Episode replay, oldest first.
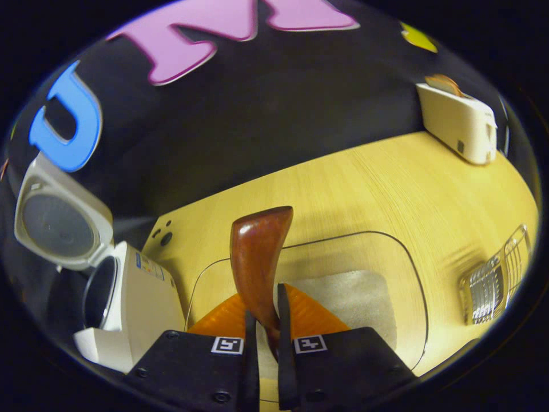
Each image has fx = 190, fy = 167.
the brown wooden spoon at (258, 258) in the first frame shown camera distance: 81 mm.
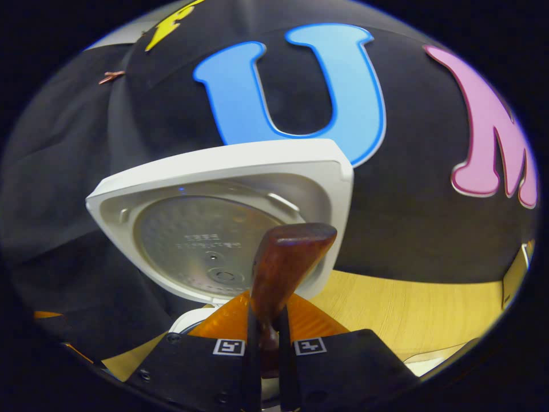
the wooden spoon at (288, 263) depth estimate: 74 mm.
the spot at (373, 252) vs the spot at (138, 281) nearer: The spot at (373, 252).
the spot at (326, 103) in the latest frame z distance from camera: 211 mm.
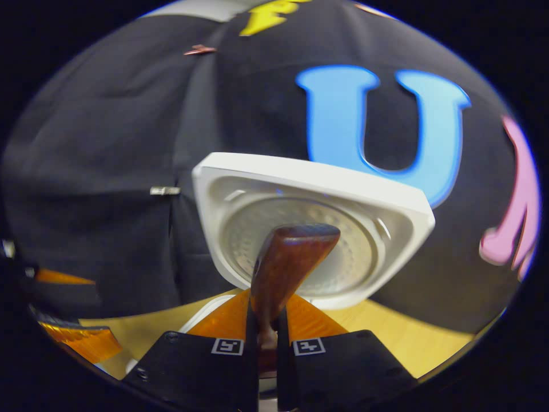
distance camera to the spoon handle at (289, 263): 75 mm.
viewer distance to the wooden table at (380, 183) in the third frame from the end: 293 mm.
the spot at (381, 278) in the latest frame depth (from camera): 172 mm.
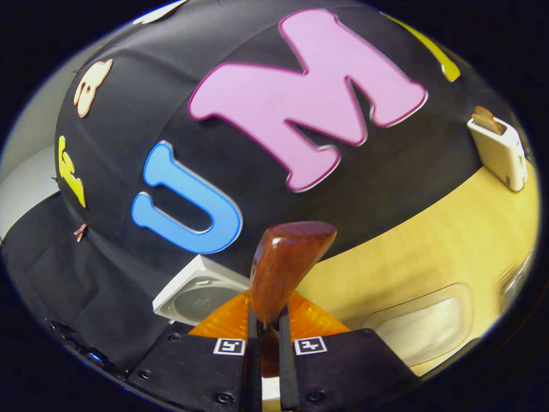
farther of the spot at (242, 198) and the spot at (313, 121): The spot at (242, 198).
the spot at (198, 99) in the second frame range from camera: 302 mm.
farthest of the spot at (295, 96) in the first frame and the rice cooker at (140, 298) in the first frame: The spot at (295, 96) in the first frame.
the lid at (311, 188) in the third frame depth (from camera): 142 mm.
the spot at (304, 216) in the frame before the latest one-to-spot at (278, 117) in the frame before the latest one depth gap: 235 mm.
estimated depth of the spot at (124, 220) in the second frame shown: 133 mm.
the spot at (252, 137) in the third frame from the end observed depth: 303 mm.
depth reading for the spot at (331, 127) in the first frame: 331 mm.
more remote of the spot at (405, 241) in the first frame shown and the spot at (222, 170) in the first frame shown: The spot at (222, 170) in the first frame shown.
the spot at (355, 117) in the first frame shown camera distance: 310 mm.
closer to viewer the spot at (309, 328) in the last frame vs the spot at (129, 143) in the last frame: The spot at (309, 328) in the last frame.
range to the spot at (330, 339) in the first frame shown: 61 mm.
